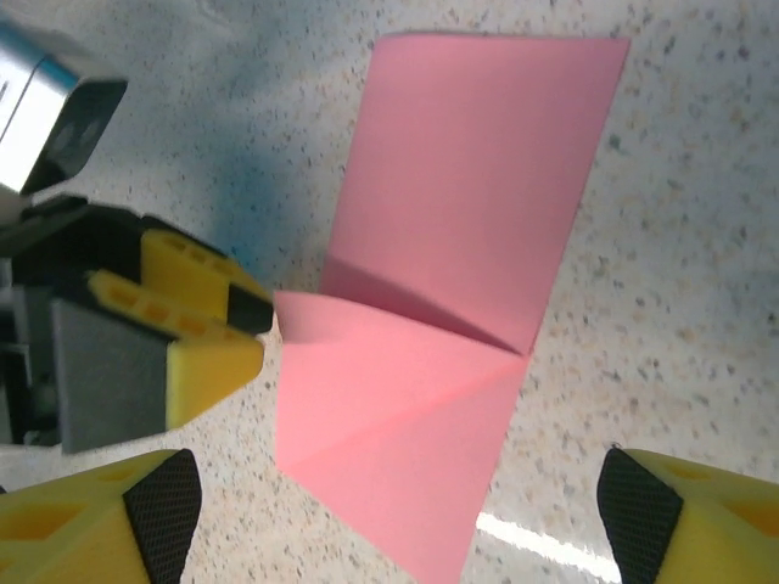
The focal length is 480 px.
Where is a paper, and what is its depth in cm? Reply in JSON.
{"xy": [477, 133], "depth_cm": 16.7}
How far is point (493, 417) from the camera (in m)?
0.161
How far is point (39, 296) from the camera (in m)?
0.140
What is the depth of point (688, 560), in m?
0.067
